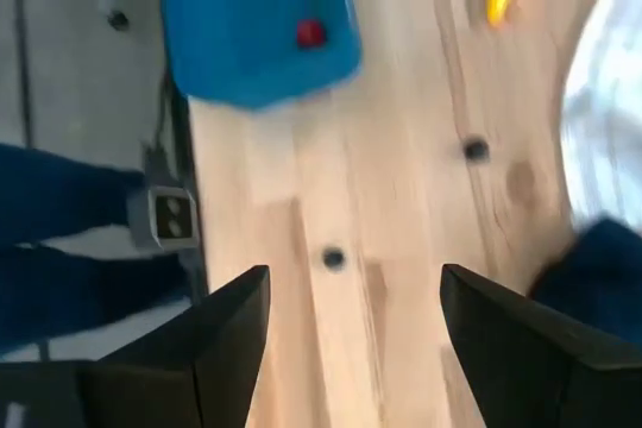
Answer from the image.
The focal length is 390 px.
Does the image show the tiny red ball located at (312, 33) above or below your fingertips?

above

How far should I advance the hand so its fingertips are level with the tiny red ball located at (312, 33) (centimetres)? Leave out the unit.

21.5

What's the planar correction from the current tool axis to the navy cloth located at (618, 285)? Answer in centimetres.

14.0 to the right, then 4.7 down

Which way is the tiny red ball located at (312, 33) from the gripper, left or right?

left

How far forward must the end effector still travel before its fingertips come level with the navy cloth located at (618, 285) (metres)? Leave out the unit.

0.074

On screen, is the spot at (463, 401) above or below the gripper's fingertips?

below

